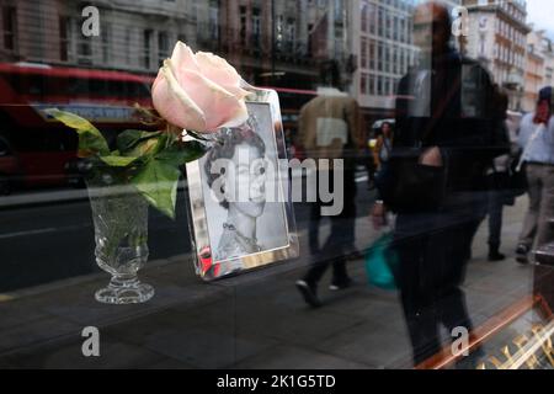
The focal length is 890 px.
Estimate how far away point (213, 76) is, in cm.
84.9
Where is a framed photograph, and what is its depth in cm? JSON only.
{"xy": [244, 196], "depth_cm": 98.2}
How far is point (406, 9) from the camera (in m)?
1.497
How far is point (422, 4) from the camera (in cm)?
149.4
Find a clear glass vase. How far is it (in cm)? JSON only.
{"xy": [121, 241], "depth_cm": 88.0}
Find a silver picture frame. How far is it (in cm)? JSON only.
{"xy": [277, 207], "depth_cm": 101.3}
